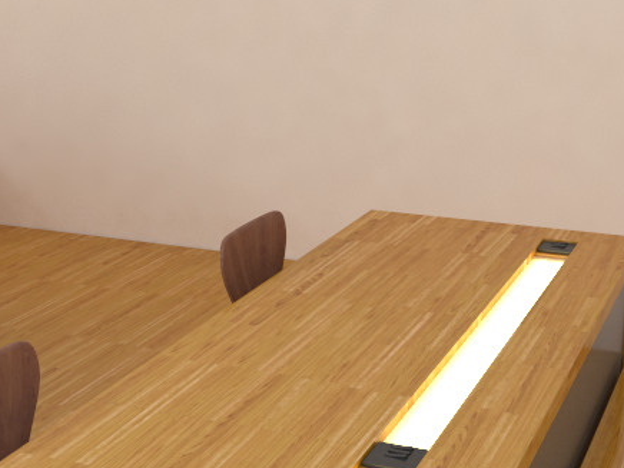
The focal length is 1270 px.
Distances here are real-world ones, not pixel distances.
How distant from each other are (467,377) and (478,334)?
0.86ft

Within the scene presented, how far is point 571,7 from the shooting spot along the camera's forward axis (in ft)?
15.6

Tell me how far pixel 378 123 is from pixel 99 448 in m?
3.23

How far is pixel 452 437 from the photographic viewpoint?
2114 mm

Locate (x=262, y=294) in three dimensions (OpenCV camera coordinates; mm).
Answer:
(-112, 137, 2870)

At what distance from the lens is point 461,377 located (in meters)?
2.45

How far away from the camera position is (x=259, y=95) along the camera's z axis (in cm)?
527

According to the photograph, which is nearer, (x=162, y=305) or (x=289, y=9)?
(x=162, y=305)

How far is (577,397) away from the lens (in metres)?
2.68

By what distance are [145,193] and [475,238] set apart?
2.48 m

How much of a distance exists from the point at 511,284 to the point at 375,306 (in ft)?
1.41

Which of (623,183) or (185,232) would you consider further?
(185,232)

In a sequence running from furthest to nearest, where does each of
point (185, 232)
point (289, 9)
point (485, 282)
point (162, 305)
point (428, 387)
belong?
point (185, 232), point (289, 9), point (162, 305), point (485, 282), point (428, 387)

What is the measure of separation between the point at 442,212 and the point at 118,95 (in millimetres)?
1512

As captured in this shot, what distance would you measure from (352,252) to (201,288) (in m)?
1.82

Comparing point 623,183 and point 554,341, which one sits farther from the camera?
point 623,183

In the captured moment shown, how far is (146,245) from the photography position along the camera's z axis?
555 cm

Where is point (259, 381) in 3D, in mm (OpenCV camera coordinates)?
(-97, 274, 2343)

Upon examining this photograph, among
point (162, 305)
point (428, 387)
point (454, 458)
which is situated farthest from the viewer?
point (162, 305)

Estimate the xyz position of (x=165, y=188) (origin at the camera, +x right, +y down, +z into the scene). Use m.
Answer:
(-0.64, -0.20, 5.53)

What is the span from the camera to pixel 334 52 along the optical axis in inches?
201

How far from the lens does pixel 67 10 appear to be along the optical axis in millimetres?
5494

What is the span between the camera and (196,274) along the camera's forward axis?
5.14 m
